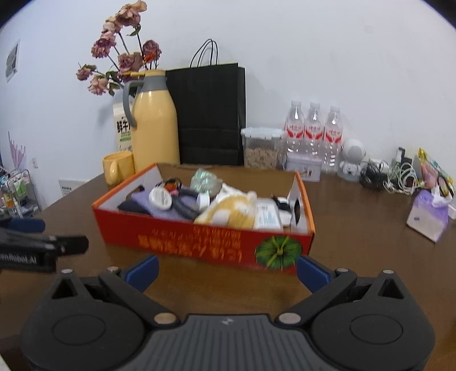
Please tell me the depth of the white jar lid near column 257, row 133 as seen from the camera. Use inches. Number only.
21.8

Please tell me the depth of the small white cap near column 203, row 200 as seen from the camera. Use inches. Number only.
14.5

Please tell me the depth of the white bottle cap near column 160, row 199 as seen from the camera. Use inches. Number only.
12.9

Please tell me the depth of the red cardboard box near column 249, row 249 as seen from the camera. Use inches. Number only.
10.2

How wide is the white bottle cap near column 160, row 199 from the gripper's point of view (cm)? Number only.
3.9

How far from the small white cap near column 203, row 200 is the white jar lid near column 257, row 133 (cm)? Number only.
29.0

